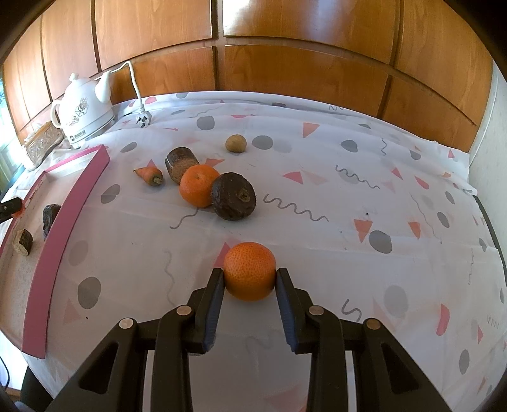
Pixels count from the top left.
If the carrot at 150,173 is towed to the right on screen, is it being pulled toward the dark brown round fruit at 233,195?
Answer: Yes.
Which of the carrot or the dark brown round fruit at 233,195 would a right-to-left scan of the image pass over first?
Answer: The dark brown round fruit.
